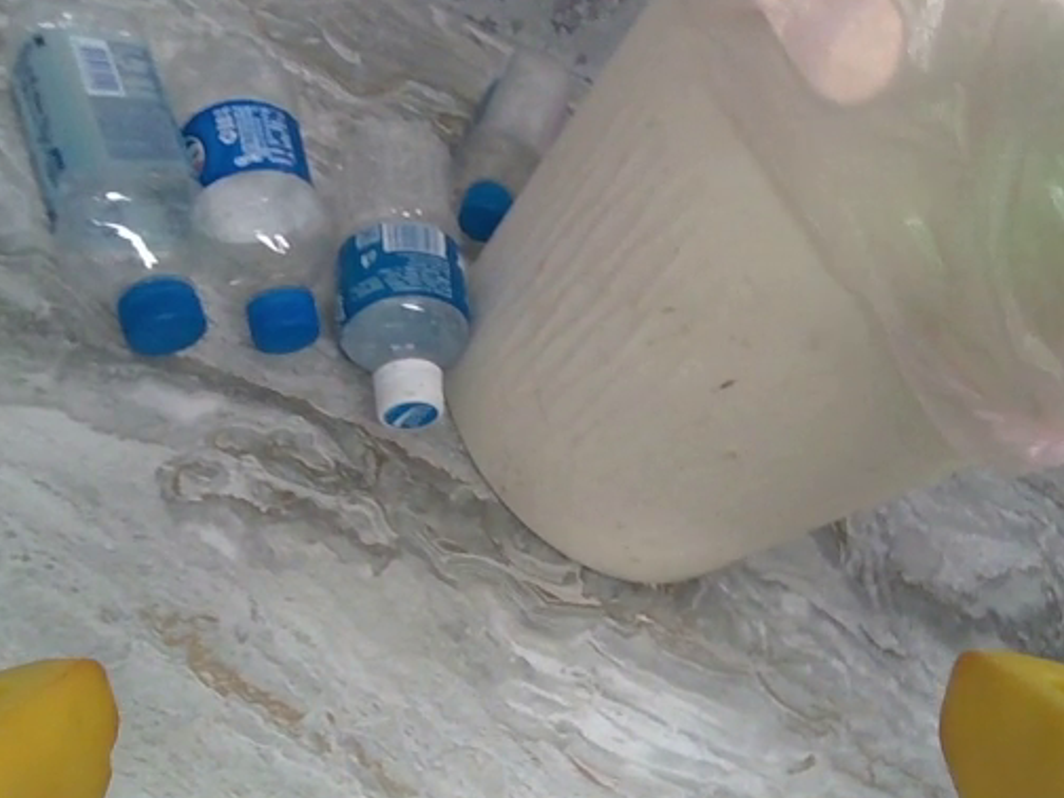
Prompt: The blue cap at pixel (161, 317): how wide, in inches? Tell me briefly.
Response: 1.2 inches wide.

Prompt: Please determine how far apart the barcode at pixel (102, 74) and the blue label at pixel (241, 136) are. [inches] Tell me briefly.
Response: About 2.4 inches, straight-line.

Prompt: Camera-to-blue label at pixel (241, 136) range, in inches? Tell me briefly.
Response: 14.7 inches.

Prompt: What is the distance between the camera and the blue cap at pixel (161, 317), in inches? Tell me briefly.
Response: 12.8 inches, roughly.

